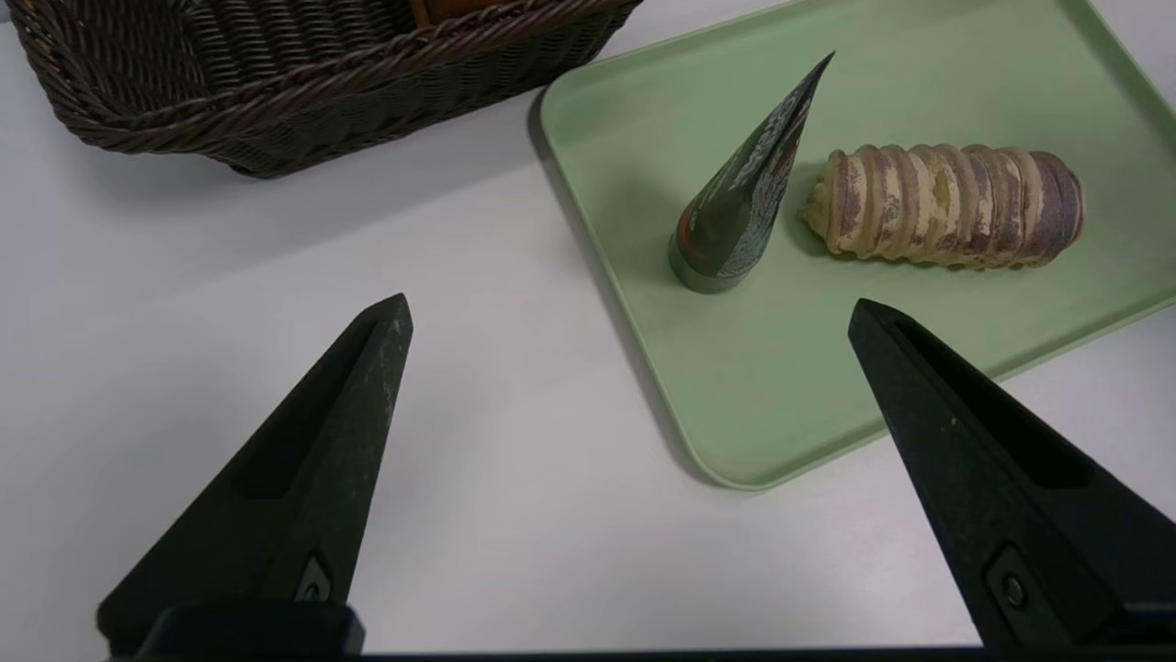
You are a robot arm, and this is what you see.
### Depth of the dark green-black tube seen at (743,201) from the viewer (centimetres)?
23.1 cm

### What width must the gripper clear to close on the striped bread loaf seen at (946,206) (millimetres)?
67 mm

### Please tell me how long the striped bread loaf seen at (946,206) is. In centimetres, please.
15.1 cm

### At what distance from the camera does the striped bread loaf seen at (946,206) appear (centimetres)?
31.2 cm

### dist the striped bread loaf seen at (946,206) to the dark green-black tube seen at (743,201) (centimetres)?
15.4 cm

